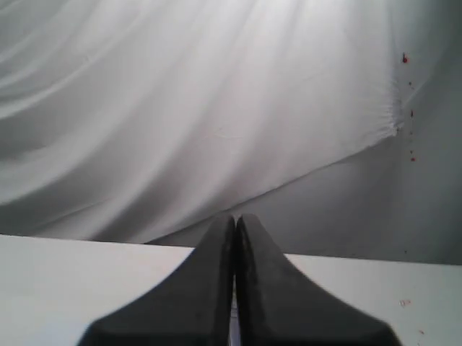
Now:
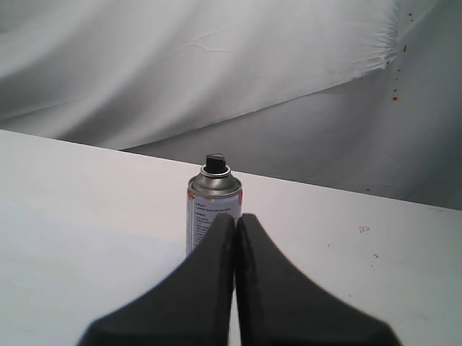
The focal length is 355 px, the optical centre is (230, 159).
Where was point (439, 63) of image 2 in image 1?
[448, 123]
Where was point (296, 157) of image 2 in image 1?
[325, 228]
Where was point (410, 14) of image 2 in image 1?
[410, 83]
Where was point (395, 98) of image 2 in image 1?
[413, 159]
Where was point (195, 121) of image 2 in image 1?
[221, 203]
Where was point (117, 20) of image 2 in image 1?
[143, 123]
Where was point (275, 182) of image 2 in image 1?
[306, 261]
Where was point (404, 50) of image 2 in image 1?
[412, 115]
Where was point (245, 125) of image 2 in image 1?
[269, 202]
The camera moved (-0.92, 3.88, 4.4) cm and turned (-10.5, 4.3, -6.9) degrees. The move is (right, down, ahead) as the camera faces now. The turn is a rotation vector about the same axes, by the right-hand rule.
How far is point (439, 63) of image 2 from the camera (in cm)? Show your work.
Same point in image 1: (448, 123)
Lens distortion: small
With the camera's turn undone = (448, 123) rotated by (10.5, -4.3, 6.9) degrees = (425, 83)
Shift in y = 83 − 63 = 20 px
Pixels from centre = 83 − 159 = -76 px
Depth = (focal length × move down − pixels from centre × move ahead) ÷ shift = (355 × 3.88 − (-76) × 4.4) ÷ 20 = (1377.4 − (-334.4)) ÷ 20 = 1711.8 ÷ 20 = 85.6 cm
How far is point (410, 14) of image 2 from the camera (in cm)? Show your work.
Same point in image 1: (410, 83)
Lens distortion: small
With the camera's turn undone = (410, 83) rotated by (10.5, -4.3, 6.9) degrees = (398, 37)
Shift in y = 37 − 14 = 23 px
Pixels from centre = 37 − 159 = -122 px
Depth = (focal length × move down − pixels from centre × move ahead) ÷ shift = (355 × 3.88 − (-122) × 4.4) ÷ 23 = (1377.4 − (-536.8)) ÷ 23 = 1914.2 ÷ 23 = 83.2 cm
